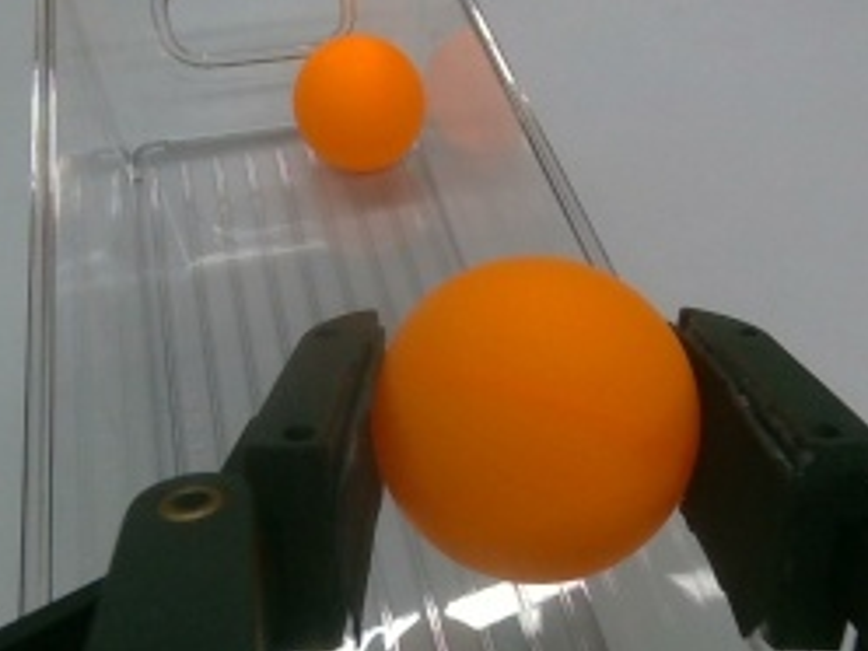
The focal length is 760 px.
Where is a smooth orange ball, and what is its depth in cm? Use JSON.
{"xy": [533, 404], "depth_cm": 6.9}
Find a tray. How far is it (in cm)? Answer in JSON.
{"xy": [211, 243], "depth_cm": 23.0}
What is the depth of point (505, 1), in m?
0.312
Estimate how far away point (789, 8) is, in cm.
32.4
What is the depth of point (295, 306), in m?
0.219
